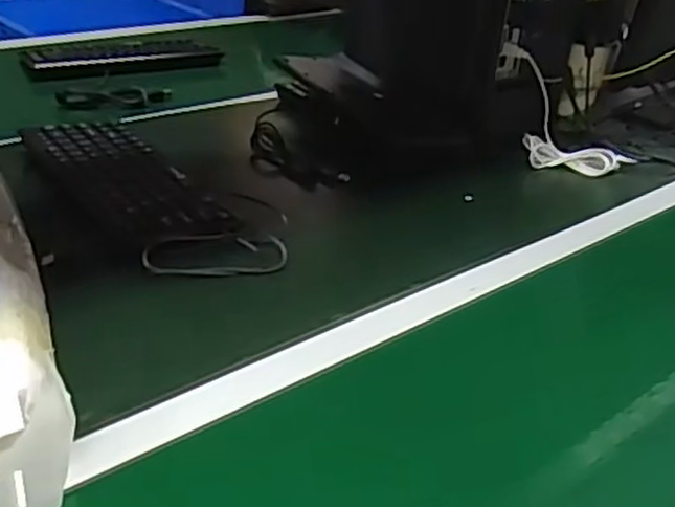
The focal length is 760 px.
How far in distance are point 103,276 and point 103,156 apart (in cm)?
22.8

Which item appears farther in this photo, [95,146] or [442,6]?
[442,6]

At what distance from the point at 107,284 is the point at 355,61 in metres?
0.641

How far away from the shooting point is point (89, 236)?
0.718 metres

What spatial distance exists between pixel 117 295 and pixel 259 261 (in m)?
0.127

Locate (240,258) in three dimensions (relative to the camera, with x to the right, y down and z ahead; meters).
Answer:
(-0.090, 0.004, 0.713)

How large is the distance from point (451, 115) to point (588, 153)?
7.72 inches

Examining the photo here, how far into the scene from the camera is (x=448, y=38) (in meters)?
1.018

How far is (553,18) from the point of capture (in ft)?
3.551

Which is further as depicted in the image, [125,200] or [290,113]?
[290,113]

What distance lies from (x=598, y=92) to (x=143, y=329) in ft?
2.826

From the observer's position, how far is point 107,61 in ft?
4.294

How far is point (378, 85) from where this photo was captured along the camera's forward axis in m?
1.092

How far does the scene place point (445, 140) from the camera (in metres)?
1.038

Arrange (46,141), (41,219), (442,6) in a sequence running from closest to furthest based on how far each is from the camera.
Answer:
(41,219), (46,141), (442,6)

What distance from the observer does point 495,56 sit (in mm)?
1005

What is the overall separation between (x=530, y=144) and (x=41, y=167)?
610 mm

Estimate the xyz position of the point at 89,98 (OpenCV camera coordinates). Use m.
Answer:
(-0.360, -0.224, 1.130)

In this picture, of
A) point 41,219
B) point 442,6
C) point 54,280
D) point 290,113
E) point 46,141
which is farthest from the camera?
point 290,113

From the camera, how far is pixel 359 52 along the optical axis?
3.965 ft

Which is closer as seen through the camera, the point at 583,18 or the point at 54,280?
the point at 54,280

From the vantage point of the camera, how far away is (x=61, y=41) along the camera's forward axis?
55.63 inches

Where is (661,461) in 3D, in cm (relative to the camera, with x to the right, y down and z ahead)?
(83.3, 53.4, 192.0)
